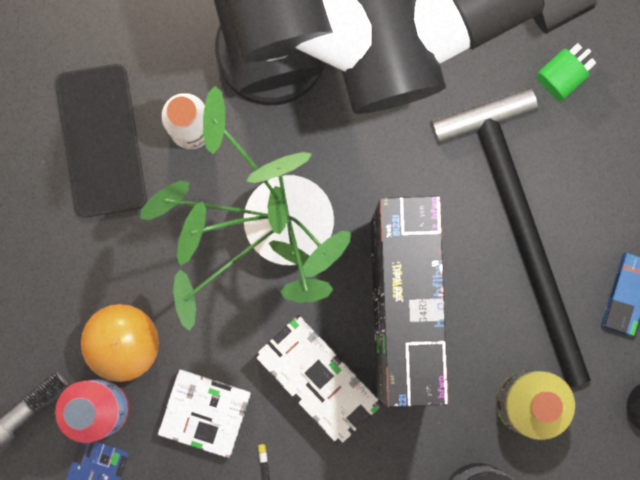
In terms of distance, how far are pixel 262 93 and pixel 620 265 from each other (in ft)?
1.368

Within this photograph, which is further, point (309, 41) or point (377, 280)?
point (377, 280)

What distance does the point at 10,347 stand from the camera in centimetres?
186.6

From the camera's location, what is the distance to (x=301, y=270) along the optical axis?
1560 mm

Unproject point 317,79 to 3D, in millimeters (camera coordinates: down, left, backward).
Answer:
(-170, 3, -1870)

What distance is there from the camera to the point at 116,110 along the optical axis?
187.3 centimetres

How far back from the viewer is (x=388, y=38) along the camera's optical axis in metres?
1.600

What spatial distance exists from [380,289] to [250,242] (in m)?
0.191

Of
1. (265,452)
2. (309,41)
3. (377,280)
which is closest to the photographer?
(309,41)

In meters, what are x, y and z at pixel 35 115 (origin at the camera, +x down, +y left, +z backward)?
(-0.132, 0.302, -1.881)

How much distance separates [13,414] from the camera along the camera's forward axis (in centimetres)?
183.7

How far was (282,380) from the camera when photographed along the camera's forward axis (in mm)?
1801

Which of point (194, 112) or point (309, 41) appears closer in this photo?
point (309, 41)

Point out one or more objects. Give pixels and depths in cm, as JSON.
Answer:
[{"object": "box", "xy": [204, 413], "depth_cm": 183.5}, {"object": "charger", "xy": [565, 73], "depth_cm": 183.9}]

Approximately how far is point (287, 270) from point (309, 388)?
140 mm

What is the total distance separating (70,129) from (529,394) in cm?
55.9

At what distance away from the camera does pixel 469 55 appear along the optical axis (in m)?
1.886

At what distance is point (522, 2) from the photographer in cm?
162.2
